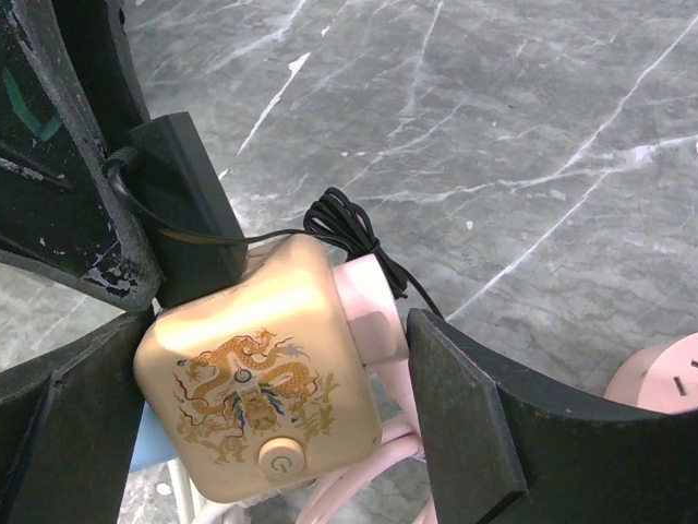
How far to the left or right of where the gripper is pointing is the pink round socket?
15.9 centimeters to the right

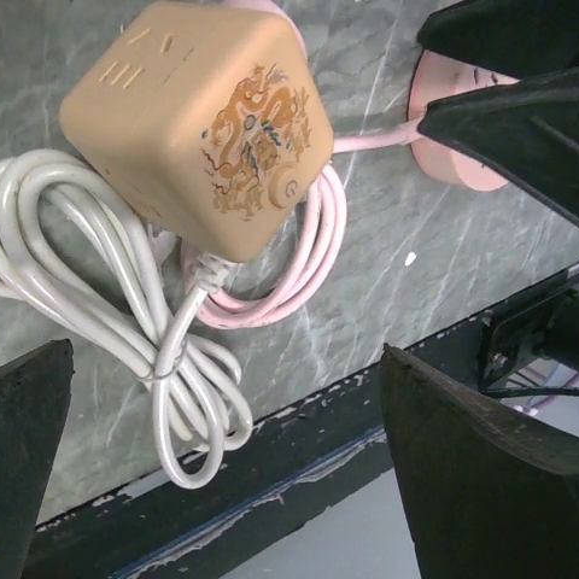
How far to the left or right of where the gripper is pointing is the tan cube socket at pixel (196, 121)?
0.7 centimeters to the left

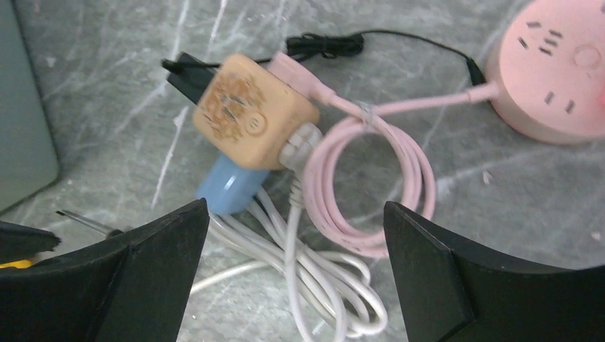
How far to the left or right of where the gripper is pointing is the beige socket cube?
2.8 centimeters to the left

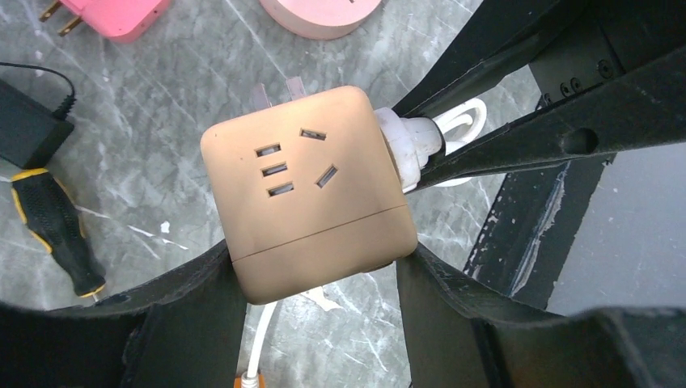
How far to the left or right of where the gripper is pointing is the black adapter at pixel (36, 128)?
17.0 centimeters to the left

